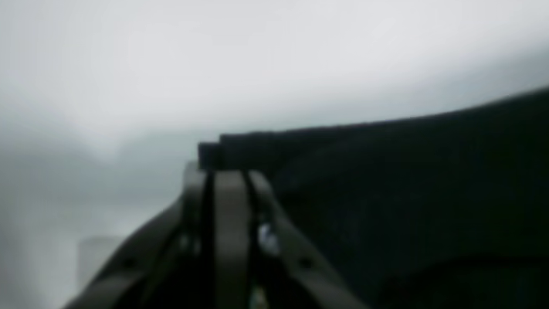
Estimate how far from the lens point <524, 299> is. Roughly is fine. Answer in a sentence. It's about 18 centimetres away.
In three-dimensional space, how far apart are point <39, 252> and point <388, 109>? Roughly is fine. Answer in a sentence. I'd say 18 centimetres.
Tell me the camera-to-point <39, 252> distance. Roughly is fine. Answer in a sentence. The depth is 19 centimetres.
